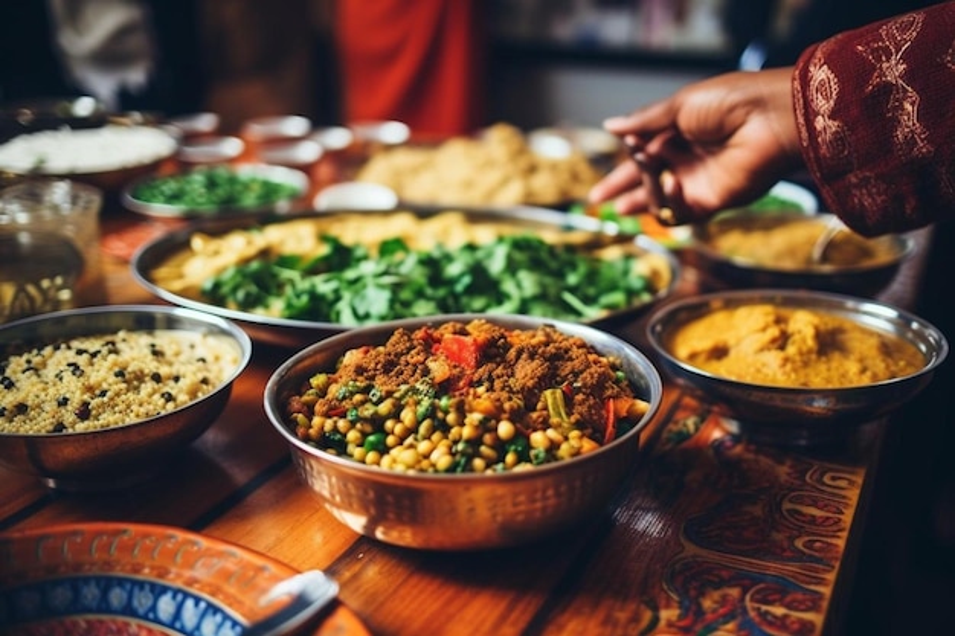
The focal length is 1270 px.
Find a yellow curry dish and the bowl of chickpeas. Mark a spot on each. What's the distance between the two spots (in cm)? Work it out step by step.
Yellow curry dish: pixel (792, 346), depth ≈ 75.0 cm
Bowl of chickpeas: pixel (466, 427), depth ≈ 63.6 cm
Offset across the image ≈ 19.6 cm
Depth offset = 75.0 − 63.6 = 11.4 cm
Straight-line distance = √(offset across the image² + depth offset²) = √(19.6² + 11.4²) = 22.7 cm
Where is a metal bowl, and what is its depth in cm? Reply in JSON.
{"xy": [472, 491], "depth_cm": 60.8}
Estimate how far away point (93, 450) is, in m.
0.658
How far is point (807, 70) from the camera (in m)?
0.761
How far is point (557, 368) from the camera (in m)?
0.685
